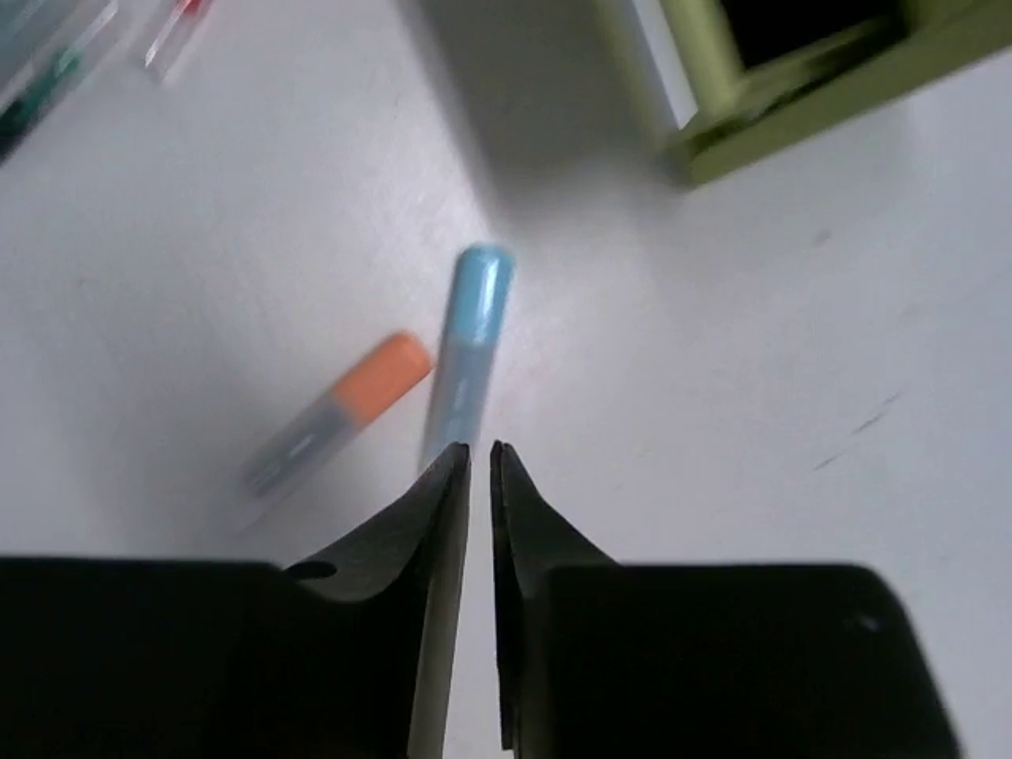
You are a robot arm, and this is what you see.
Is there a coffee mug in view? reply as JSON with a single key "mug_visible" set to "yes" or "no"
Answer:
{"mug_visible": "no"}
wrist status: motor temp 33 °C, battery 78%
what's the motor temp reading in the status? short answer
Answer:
33 °C
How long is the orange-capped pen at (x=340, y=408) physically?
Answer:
About 10.3 centimeters.
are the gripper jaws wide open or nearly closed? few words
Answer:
nearly closed, small gap
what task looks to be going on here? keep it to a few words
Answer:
picking up pens or markers
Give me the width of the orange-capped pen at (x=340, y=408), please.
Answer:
About 2.4 centimeters.
